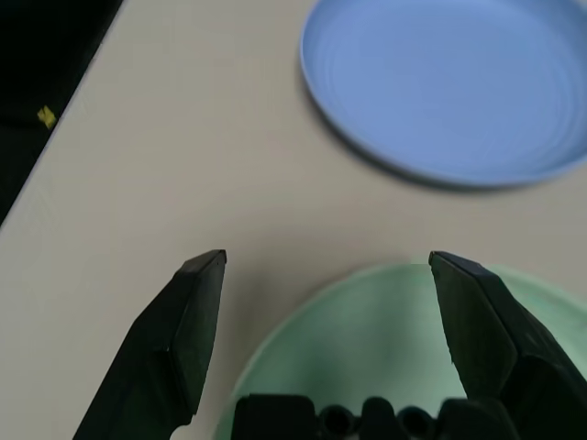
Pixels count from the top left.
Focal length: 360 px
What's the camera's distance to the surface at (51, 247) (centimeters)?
About 19.6 centimeters
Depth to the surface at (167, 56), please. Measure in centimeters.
About 25.5 centimeters
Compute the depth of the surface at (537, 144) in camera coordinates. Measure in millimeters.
About 209 millimeters
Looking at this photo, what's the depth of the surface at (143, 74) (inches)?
About 9.8 inches
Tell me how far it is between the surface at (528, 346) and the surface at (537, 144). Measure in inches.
About 7.2 inches
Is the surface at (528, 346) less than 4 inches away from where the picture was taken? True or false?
True
